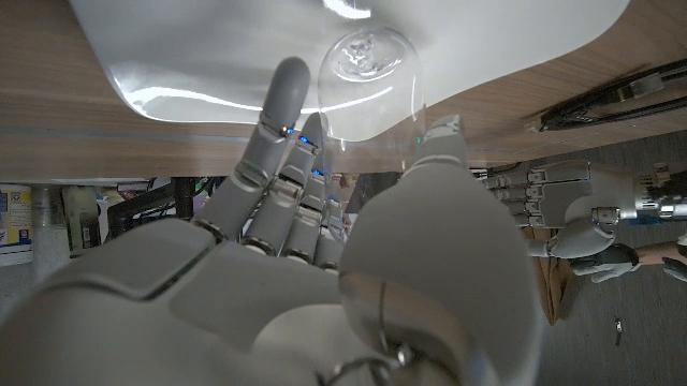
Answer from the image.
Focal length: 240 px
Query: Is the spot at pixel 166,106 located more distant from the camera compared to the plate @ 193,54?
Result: yes
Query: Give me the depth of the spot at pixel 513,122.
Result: From the lens, the spot at pixel 513,122 is about 12.6 inches away.
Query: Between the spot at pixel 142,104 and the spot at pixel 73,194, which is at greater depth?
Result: Out of the spot at pixel 142,104 and the spot at pixel 73,194, the one further from the camera is the spot at pixel 73,194.
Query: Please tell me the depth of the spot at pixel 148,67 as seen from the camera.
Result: In camera coordinates, the spot at pixel 148,67 has a depth of 5.0 inches.
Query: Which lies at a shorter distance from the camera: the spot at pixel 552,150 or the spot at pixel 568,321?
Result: Checking the spot at pixel 552,150 against the spot at pixel 568,321, the one with less depth is the spot at pixel 552,150.
